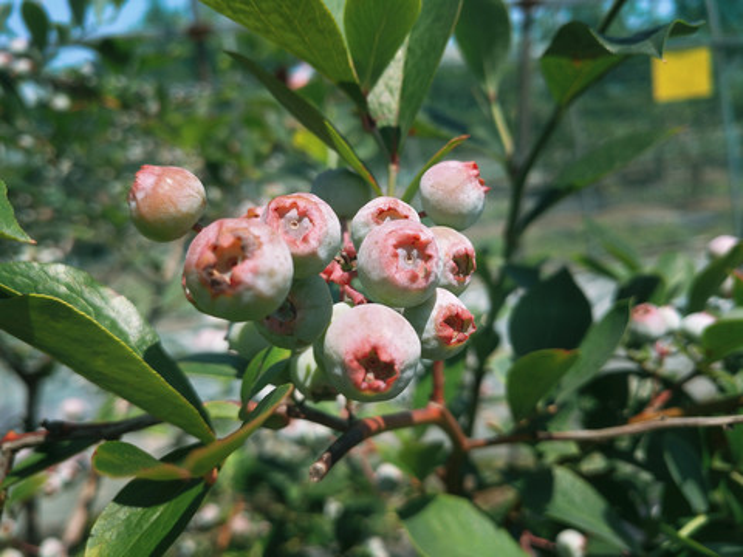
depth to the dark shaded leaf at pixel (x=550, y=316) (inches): 7.1
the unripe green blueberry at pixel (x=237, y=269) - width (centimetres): 1.4
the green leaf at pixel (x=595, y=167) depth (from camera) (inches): 7.4
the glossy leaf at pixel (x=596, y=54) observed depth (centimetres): 16.4
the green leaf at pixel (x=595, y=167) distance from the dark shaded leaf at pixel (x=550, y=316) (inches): 1.3
